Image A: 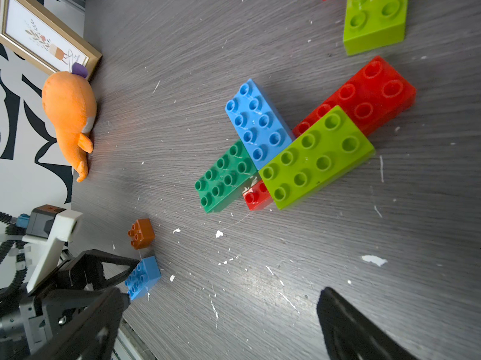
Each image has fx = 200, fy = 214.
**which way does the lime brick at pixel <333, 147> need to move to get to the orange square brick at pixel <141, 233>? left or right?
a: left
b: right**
a

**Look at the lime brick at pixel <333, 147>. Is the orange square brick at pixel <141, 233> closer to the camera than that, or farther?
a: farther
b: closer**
a

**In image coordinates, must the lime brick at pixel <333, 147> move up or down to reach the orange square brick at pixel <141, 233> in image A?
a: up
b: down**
b

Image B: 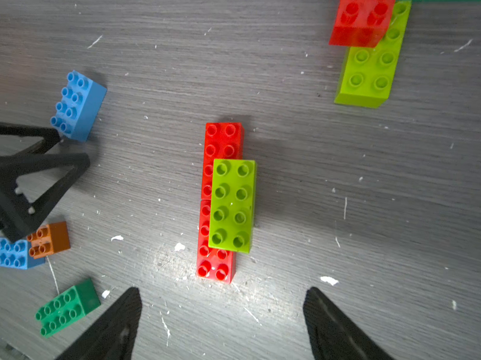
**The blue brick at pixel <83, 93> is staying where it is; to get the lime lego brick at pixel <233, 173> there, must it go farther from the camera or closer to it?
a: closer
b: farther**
b

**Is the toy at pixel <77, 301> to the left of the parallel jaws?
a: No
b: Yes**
b

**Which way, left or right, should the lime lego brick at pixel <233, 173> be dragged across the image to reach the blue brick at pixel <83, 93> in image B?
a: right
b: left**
b

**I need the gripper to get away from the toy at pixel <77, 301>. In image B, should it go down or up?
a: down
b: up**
b

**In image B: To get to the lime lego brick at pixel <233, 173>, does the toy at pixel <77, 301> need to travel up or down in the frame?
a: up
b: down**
a

